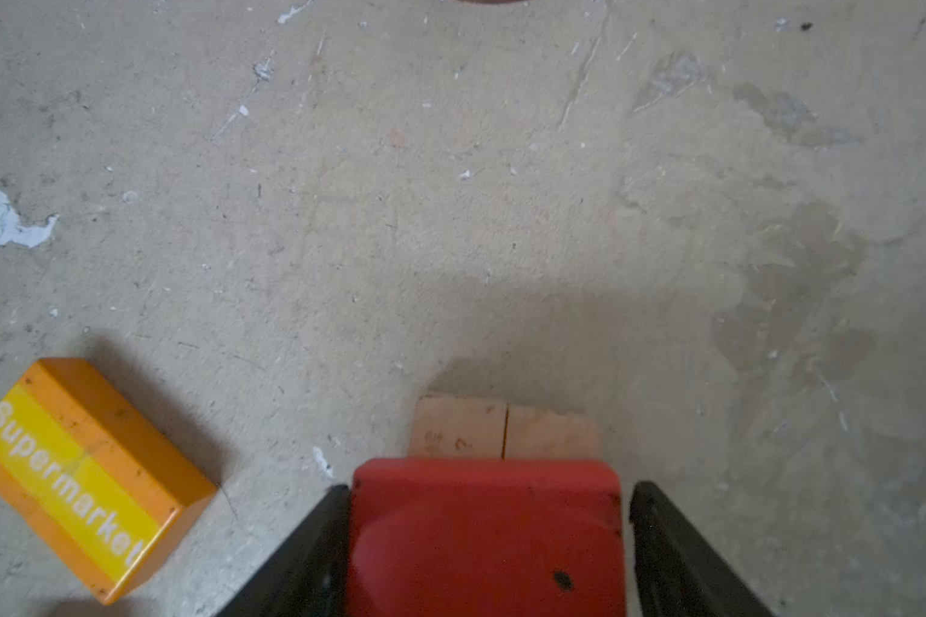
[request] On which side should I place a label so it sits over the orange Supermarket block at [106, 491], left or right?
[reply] Left.
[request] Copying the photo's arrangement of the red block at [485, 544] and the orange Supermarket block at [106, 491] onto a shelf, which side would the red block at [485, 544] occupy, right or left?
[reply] Right.
